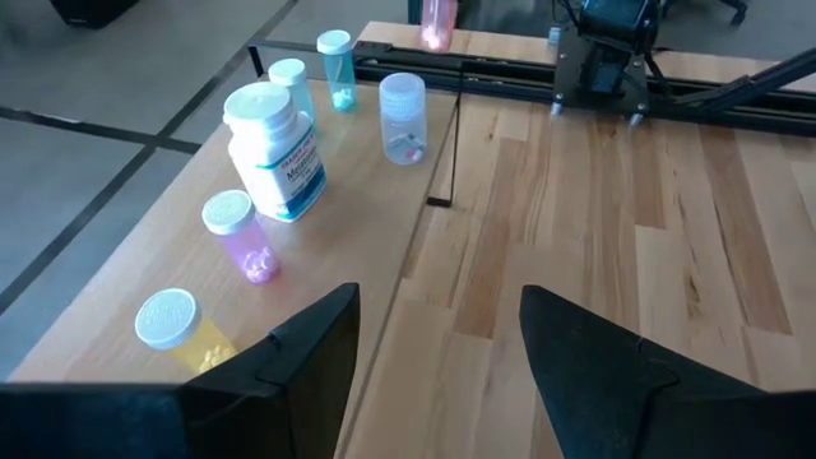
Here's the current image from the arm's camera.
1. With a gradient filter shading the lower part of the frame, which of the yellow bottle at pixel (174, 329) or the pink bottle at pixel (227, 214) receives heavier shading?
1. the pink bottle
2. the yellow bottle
2
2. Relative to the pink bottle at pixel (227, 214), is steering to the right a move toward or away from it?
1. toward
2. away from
2
